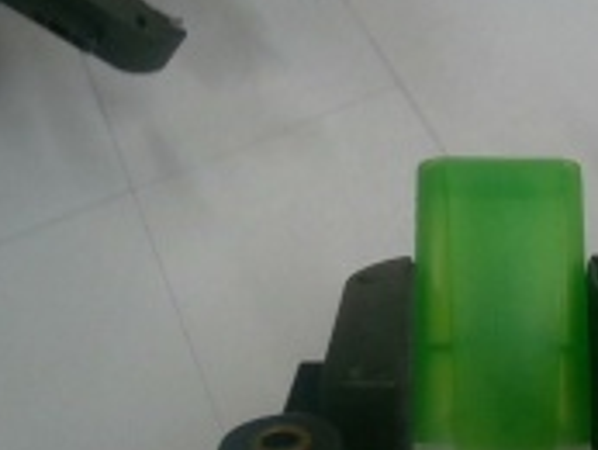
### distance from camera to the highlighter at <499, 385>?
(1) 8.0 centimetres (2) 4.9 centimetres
1

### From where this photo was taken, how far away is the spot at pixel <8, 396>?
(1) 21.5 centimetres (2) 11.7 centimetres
1

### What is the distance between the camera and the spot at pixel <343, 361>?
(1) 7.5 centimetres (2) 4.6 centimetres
1

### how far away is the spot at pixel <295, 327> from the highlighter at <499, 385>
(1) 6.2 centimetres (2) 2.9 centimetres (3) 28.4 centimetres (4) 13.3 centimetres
4

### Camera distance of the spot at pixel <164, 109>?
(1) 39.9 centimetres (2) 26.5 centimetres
2

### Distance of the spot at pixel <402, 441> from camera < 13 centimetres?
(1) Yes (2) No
1

